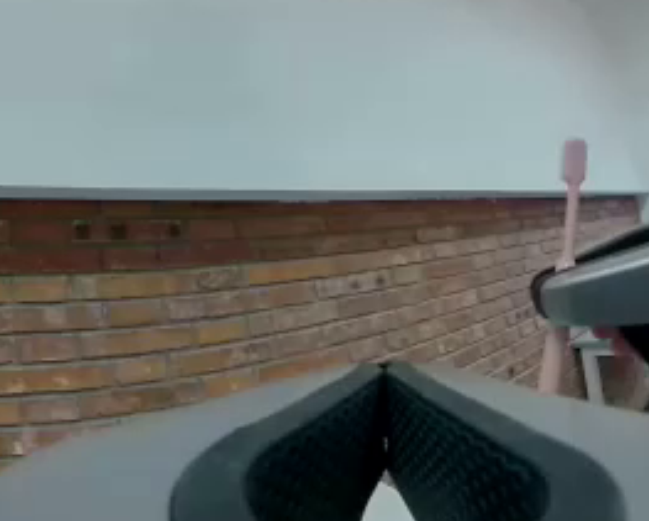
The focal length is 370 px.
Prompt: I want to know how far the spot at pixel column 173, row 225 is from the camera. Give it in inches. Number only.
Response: 32.0

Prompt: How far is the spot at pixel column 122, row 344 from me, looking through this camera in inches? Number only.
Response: 29.1

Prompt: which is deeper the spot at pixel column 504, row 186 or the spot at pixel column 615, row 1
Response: spot at pixel column 615, row 1

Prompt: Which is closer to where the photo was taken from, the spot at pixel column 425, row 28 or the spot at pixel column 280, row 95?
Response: spot at pixel column 280, row 95

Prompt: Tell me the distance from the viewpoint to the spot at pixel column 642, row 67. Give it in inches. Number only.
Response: 83.5

